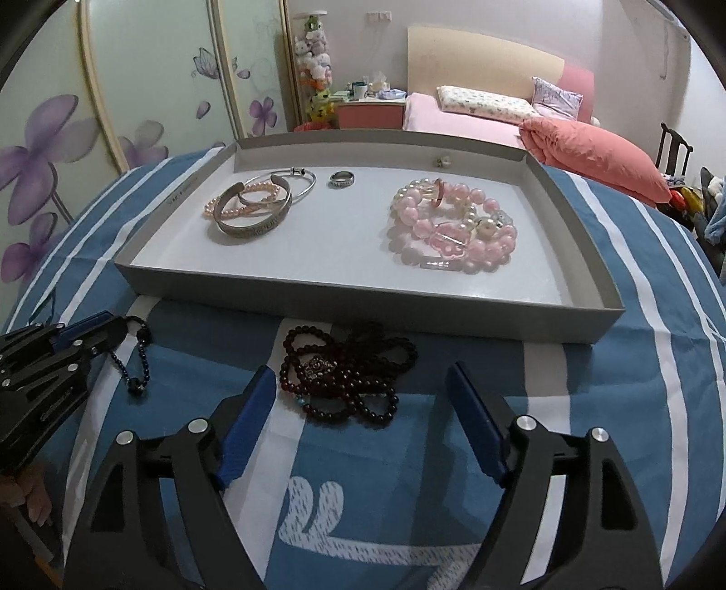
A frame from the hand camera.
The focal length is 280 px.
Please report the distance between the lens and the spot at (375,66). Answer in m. About 1.549 metres
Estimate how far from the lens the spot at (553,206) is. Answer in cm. About 18.6 centimetres
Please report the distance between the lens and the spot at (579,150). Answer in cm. About 71.4 centimetres
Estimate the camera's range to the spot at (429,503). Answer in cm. About 8.9 centimetres
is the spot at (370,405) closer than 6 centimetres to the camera No
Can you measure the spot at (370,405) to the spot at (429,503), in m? About 0.052 metres
